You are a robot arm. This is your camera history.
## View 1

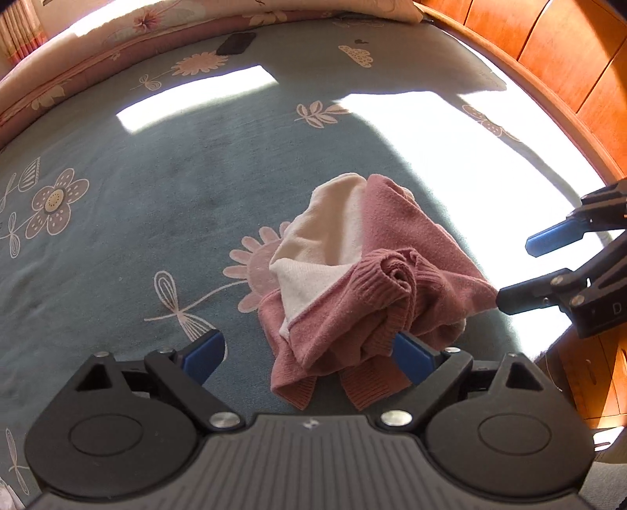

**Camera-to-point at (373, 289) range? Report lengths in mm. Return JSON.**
{"estimate_mm": 196}

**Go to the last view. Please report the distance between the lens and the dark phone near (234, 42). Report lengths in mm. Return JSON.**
{"estimate_mm": 607}

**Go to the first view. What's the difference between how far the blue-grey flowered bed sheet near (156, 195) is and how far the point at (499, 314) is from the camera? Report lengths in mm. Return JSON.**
{"estimate_mm": 50}

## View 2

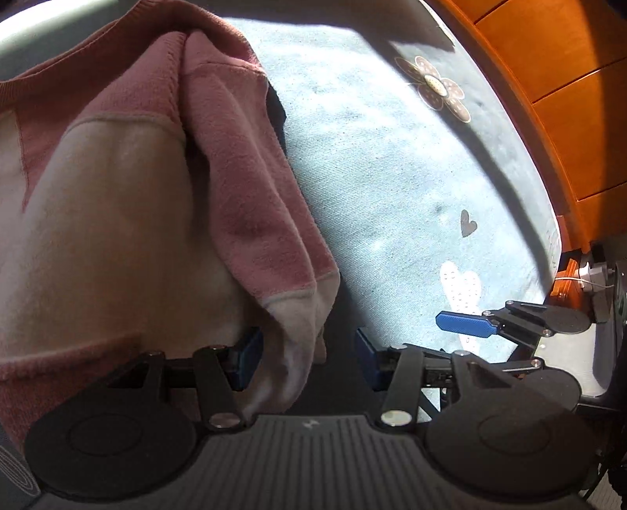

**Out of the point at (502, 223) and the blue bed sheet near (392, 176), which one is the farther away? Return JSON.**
{"estimate": "point at (502, 223)"}

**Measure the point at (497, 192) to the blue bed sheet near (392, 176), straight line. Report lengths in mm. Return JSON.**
{"estimate_mm": 244}

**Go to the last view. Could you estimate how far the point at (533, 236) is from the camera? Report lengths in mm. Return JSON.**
{"estimate_mm": 440}

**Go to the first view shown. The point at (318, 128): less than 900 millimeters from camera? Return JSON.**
{"estimate": true}

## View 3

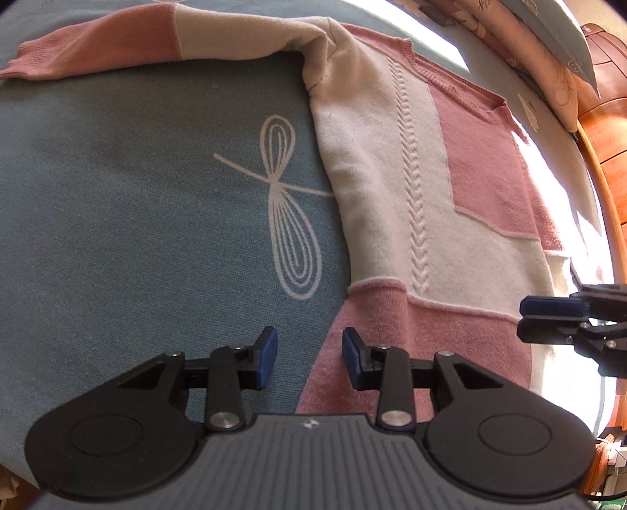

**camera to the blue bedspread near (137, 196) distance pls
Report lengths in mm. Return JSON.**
{"estimate_mm": 155}

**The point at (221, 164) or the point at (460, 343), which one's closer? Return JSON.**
{"estimate": "point at (221, 164)"}

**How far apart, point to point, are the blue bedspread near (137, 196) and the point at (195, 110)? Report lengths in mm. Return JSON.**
{"estimate_mm": 80}

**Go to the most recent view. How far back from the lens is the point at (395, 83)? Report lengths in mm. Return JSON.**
{"estimate_mm": 278}

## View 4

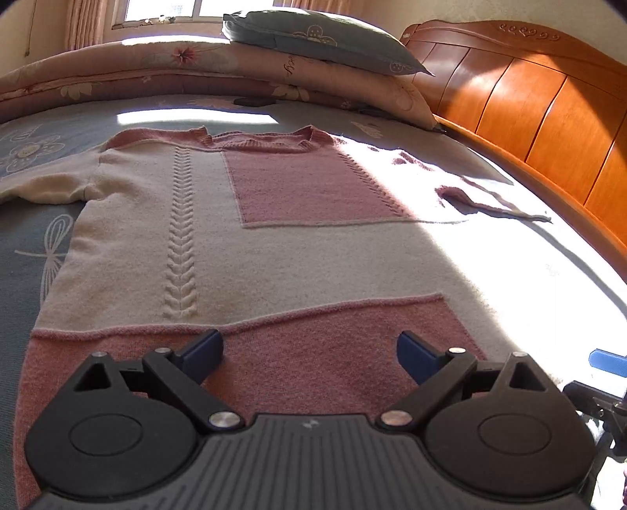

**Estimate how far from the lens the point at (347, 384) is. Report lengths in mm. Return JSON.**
{"estimate_mm": 145}

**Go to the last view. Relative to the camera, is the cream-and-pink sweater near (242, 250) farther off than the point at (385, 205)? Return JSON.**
{"estimate": false}

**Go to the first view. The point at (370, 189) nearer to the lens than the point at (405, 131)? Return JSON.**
{"estimate": true}

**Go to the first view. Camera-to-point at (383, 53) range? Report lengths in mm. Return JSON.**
{"estimate_mm": 597}

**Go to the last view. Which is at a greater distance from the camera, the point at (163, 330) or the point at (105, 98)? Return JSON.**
{"estimate": "point at (105, 98)"}

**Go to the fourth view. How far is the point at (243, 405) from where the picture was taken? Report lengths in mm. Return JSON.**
{"estimate_mm": 125}

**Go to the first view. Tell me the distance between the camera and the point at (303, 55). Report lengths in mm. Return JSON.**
{"estimate_mm": 571}

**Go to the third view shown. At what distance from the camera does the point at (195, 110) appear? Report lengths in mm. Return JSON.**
{"estimate_mm": 182}

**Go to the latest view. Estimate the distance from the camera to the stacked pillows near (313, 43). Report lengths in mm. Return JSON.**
{"estimate_mm": 700}

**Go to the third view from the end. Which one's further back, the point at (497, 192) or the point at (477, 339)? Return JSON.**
{"estimate": "point at (497, 192)"}

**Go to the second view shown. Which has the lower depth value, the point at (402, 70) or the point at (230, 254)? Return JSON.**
{"estimate": "point at (230, 254)"}

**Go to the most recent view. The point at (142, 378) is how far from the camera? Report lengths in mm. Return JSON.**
{"estimate_mm": 81}

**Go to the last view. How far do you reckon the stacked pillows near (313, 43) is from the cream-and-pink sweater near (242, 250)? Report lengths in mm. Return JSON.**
{"estimate_mm": 823}

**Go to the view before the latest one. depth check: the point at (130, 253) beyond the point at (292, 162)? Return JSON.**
{"estimate": false}

